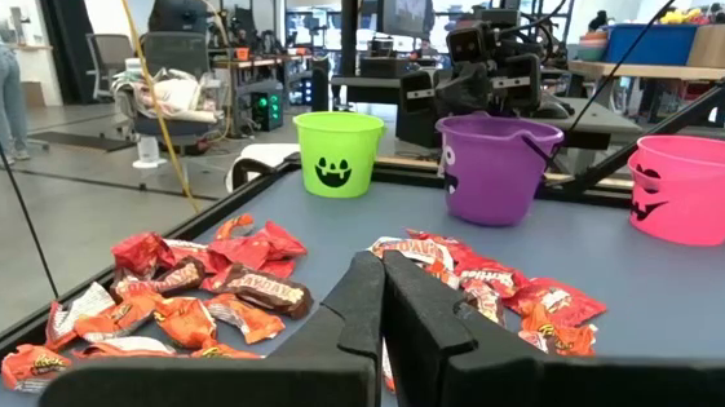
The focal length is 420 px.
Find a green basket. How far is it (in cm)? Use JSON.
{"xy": [339, 135], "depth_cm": 61.8}
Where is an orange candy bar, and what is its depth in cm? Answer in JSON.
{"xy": [184, 317], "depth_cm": 34.0}
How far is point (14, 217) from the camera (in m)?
2.65
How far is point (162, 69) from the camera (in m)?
3.19
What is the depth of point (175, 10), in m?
3.79
